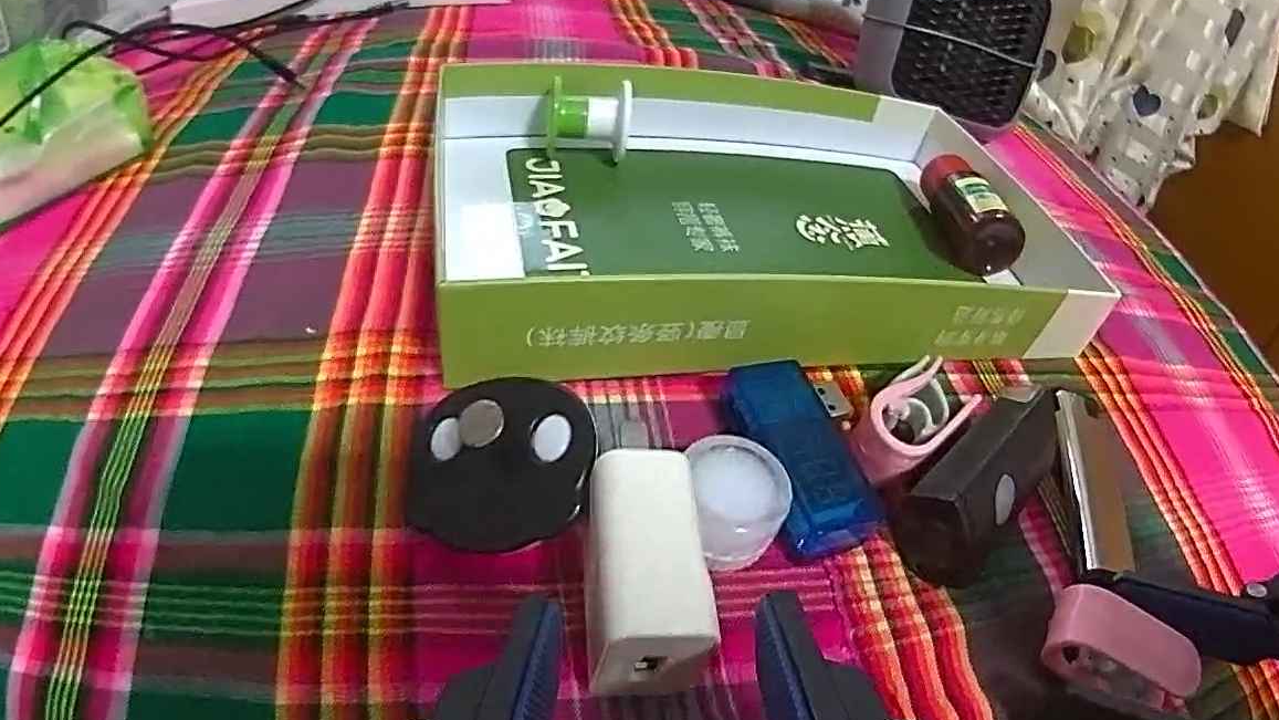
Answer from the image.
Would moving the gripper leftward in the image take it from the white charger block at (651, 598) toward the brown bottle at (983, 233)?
no
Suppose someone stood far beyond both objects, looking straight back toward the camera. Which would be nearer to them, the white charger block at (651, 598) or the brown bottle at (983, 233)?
the brown bottle
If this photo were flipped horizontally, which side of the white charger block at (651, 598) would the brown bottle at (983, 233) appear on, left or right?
left
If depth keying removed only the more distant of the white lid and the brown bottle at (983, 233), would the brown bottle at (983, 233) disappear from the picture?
yes
